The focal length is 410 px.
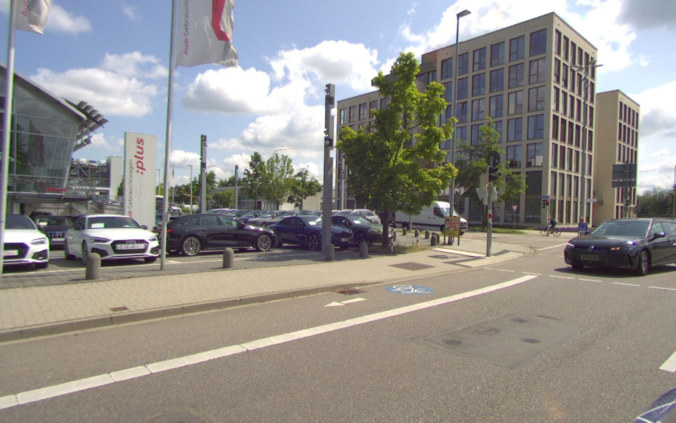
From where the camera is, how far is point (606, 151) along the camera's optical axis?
73.2 meters

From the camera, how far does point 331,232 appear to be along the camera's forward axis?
15077 mm

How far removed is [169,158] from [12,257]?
4154mm

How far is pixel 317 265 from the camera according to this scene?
10669 millimetres

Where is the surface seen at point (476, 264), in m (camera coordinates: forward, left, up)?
(12.40, -4.16, -1.54)

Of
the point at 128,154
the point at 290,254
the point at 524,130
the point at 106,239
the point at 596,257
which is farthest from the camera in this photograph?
the point at 524,130

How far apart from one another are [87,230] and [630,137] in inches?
3491

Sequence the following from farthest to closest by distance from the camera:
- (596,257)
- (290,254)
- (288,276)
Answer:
1. (290,254)
2. (596,257)
3. (288,276)

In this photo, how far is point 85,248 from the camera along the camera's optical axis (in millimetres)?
10612

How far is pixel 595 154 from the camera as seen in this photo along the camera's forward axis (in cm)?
6368

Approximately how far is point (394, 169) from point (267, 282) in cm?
708

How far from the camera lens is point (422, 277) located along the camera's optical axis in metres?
9.78

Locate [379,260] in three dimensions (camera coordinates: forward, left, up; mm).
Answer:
(12207, -1236, -1413)

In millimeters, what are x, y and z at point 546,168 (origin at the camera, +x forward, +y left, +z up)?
(52856, -26312, 5214)

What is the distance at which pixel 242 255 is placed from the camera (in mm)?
13660

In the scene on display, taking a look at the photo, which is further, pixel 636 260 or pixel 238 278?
pixel 636 260

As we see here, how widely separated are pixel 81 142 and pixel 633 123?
88.1 m

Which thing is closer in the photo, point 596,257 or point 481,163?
point 596,257

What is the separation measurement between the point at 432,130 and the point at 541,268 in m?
5.32

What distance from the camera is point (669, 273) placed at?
35.9ft

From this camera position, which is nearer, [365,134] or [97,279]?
[97,279]

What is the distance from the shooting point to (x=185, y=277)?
827cm

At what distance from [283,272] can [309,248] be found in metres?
7.84
